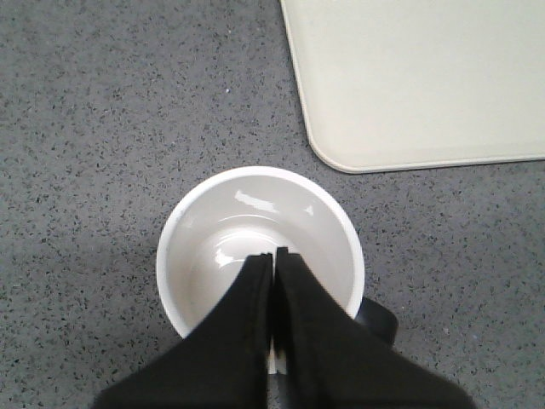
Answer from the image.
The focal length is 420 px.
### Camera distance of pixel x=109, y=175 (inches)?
That's 11.2 inches.

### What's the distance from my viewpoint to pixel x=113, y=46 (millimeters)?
About 326 millimeters.

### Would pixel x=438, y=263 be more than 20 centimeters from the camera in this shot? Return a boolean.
true

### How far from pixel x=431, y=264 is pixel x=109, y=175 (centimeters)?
approx 22.9 centimeters

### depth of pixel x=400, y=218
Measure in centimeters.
Estimated at 30.2 centimeters.

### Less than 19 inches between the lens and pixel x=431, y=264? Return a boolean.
true

